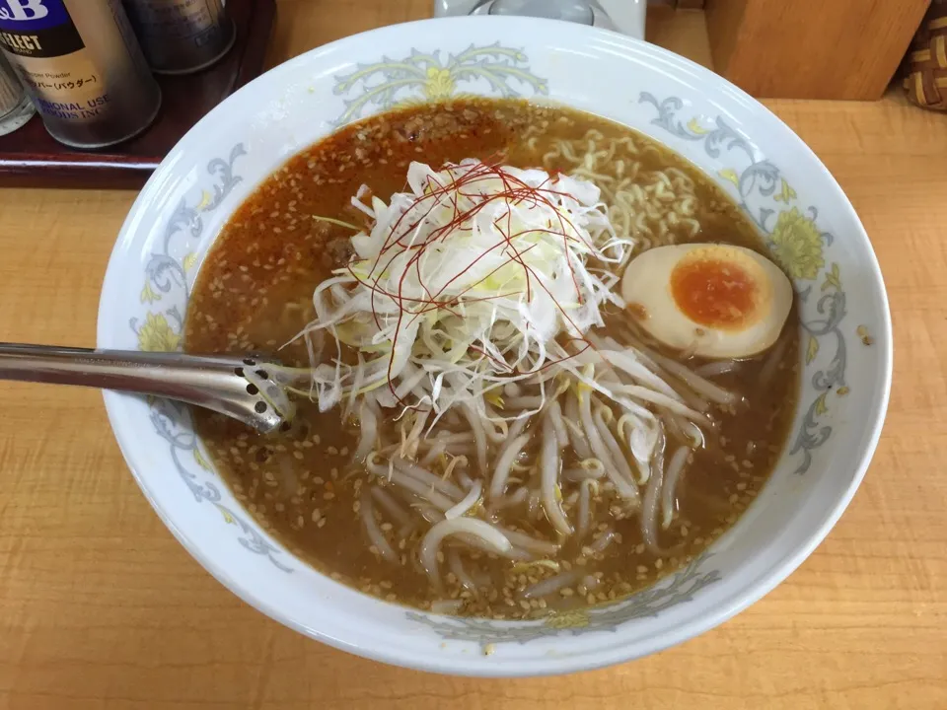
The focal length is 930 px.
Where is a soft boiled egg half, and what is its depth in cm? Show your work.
Pixel: (708, 299)
Endpoints: (621, 285), (787, 311)
Size in pixels = √((787 − 621)² + (311 − 285)²) = 168 px
True size ≈ 4.9 cm
Depth = focal length × true size / size in pixels = 930 × 4.9 / 168 = 27.1 cm
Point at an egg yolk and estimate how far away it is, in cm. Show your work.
Pixel: (714, 292)
Endpoints: (671, 272), (755, 310)
Size in pixels = √((755 − 671)² + (310 − 272)²) = 92 px
True size ≈ 2.7 cm
Depth = focal length × true size / size in pixels = 930 × 2.7 / 92 = 27.3 cm
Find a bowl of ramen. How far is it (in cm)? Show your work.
Pixel: (500, 343)
Endpoints: (104, 308), (885, 379)
Size in pixels = √((885 − 104)² + (379 − 308)²) = 784 px
True size ≈ 22.3 cm
Depth = focal length × true size / size in pixels = 930 × 22.3 / 784 = 26.5 cm
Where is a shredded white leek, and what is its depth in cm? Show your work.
Pixel: (469, 285)
Endpoints: (315, 368), (605, 217)
Size in pixels = √((605 − 315)² + (368 − 217)²) = 327 px
True size ≈ 9.5 cm
Depth = focal length × true size / size in pixels = 930 × 9.5 / 327 = 27.0 cm
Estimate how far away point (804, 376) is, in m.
0.26
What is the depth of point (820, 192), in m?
0.27
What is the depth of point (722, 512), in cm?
24.5
